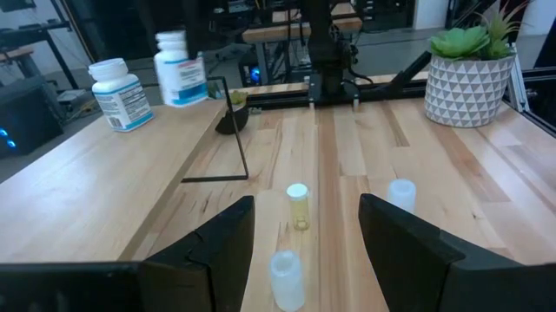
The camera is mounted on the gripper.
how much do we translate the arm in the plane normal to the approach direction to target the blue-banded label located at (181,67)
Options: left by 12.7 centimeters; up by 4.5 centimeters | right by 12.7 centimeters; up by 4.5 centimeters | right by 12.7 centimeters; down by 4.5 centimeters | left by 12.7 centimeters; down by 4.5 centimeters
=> left by 12.7 centimeters; up by 4.5 centimeters
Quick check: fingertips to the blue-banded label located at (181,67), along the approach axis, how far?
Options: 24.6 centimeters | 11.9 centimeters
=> 24.6 centimeters
